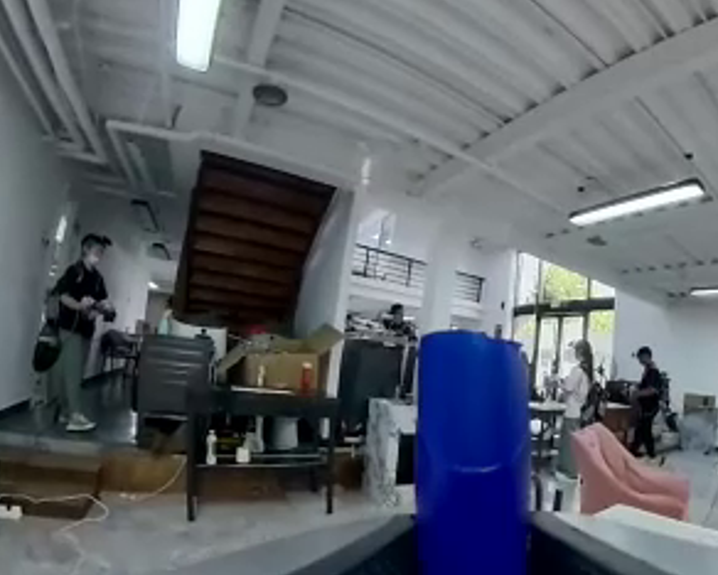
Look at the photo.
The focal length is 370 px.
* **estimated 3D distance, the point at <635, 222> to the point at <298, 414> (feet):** 12.0
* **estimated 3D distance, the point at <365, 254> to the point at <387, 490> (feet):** 15.0
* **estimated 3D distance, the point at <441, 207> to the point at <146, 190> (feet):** 10.5
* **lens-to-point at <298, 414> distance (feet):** 8.0
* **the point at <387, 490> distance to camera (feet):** 8.5
